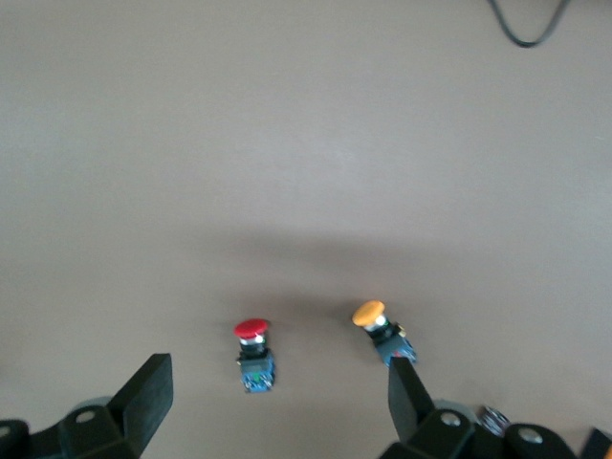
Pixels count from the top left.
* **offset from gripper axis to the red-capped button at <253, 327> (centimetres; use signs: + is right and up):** -4.9, -8.1
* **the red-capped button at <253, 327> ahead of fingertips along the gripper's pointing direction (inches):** 10.0
